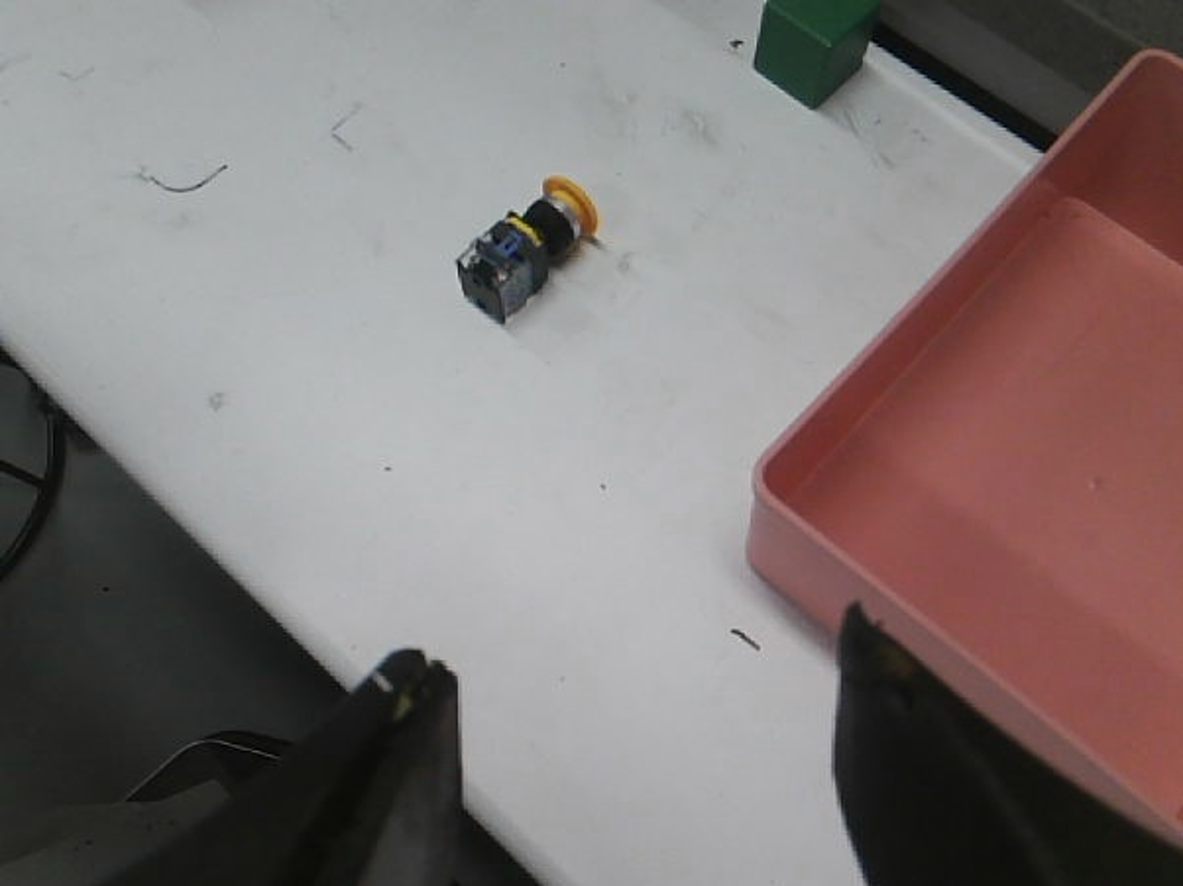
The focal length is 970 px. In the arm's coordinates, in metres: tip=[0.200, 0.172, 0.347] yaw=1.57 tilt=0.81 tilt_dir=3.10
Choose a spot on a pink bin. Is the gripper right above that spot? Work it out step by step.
Pink bin: pixel (1024, 476)
Where the gripper would land: (610, 865)
Gap right in the image ≈ 0.207 m
Gap up in the image ≈ 0.174 m
Image right, in the arm's axes = (cos(yaw), sin(yaw)) = (cos(1.57), sin(1.57)) = (0.001, 1.000)
Image up, in the arm's axes = (-sin(yaw), cos(yaw)) = (-1.000, 0.001)
Move = gap right × image right + gap up × image up = 0.207 × (0.001, 1.000) + 0.174 × (-1.000, 0.001) = (-0.174, 0.207) m
Goal = tip + move = (0.200, 0.172) + (-0.174, 0.207) = (0.026, 0.379) m
Distance to move = √((-0.174)² + 0.207²) = 0.270 m
Lined up (within 0.02 m)? 0.270 ≥ 0.02, so no
